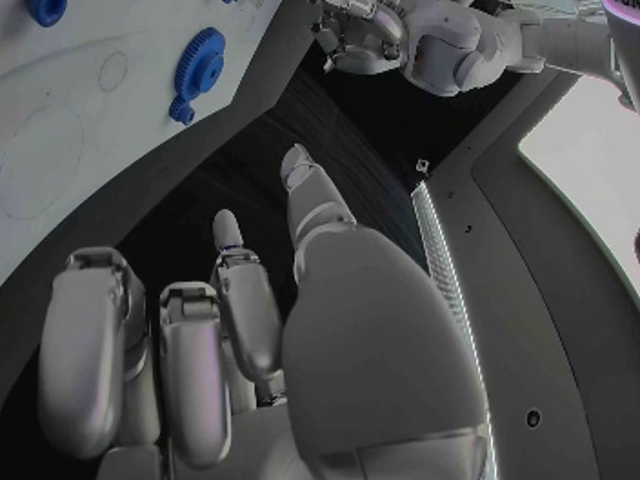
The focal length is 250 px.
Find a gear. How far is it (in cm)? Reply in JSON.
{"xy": [199, 64], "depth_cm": 17.8}
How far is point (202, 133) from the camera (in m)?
0.35
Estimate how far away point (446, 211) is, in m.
2.32
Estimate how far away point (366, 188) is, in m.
2.05
